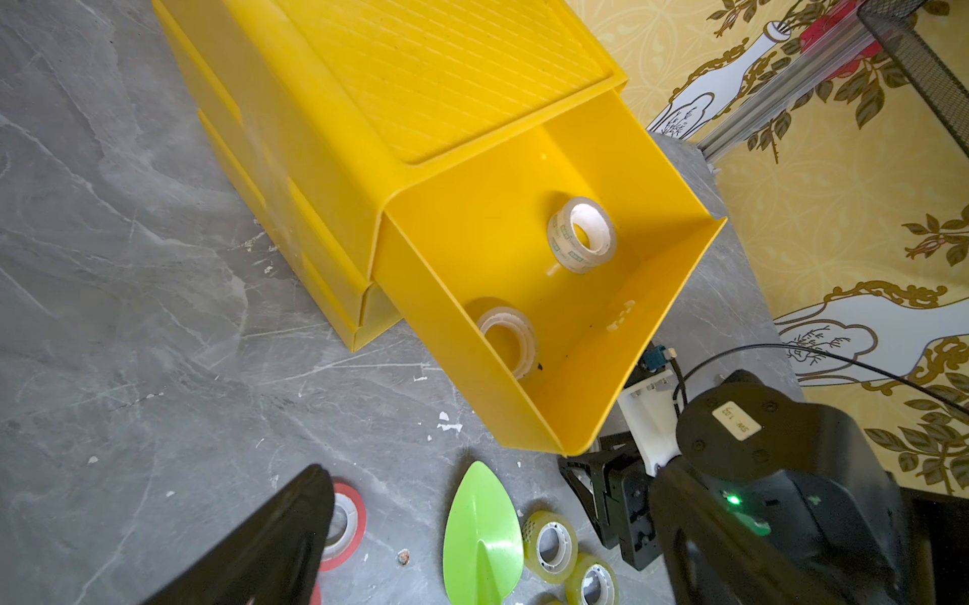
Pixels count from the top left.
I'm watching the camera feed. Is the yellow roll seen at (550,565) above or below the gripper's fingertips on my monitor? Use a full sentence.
The yellow roll seen at (550,565) appears below the gripper's fingertips in the 2D image.
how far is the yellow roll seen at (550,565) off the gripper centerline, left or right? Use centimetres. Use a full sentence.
The horizontal offset in the image from the tool tip to the yellow roll seen at (550,565) is 5.5 cm to the right.
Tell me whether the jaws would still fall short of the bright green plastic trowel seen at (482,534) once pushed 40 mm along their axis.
yes
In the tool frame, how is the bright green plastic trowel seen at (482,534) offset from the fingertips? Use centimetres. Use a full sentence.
Shift 0.3 cm to the left, 21.5 cm down and 10.9 cm forward.
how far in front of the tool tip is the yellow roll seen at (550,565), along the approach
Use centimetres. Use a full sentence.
Looking down the gripper's axis, the fingertips are behind the yellow roll seen at (550,565) by 9.9 cm.
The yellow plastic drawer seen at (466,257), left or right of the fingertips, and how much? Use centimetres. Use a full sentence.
Lining my fingers up with the yellow plastic drawer seen at (466,257) takes a sideways move of 1.2 cm to the left.
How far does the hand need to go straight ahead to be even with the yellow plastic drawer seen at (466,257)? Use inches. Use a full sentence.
Along the tool axis, the yellow plastic drawer seen at (466,257) sits beyond the tool tip by 5.1 in.
